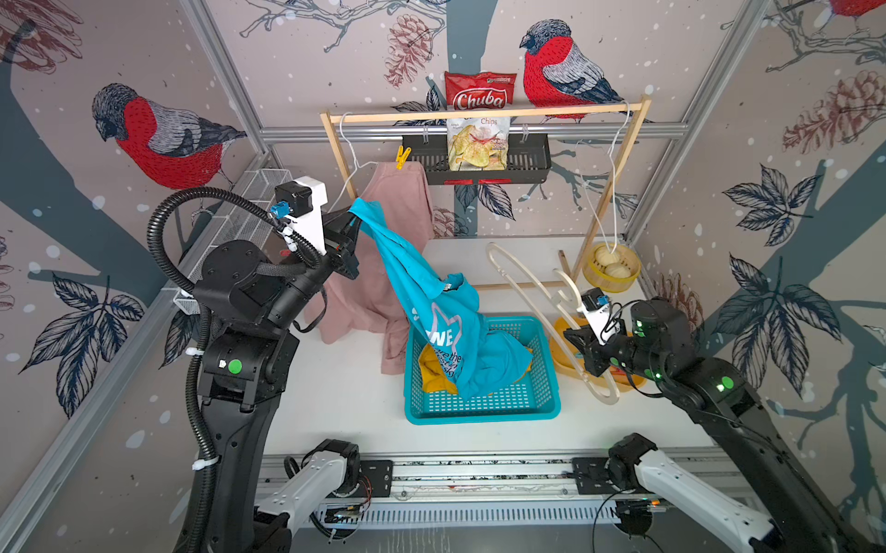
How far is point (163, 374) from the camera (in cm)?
66.3
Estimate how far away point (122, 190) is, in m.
0.591
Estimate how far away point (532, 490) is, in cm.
73.8
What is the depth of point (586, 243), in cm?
93.3
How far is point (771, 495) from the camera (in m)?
0.408
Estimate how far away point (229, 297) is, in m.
0.320
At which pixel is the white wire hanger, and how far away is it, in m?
(579, 142), 1.021 m
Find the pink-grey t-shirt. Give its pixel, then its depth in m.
(374, 305), 0.911 m
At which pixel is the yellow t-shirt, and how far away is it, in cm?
(435, 379), 85.7 cm
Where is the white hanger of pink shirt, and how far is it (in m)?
(341, 116), 0.610 m
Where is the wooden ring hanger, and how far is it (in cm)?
(567, 297), 60.9 cm
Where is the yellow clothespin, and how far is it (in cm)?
(402, 155), 78.2 cm
